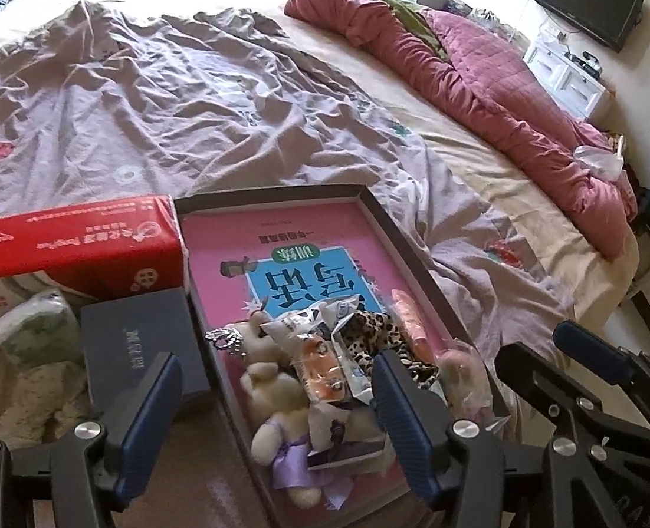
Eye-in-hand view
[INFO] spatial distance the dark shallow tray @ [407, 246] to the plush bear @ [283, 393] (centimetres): 22
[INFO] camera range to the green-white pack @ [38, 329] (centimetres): 17
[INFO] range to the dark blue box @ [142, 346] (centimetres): 20
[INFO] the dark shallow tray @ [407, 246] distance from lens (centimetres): 38
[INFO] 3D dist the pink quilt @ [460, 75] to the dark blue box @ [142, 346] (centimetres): 97
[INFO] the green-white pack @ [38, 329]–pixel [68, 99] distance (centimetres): 41
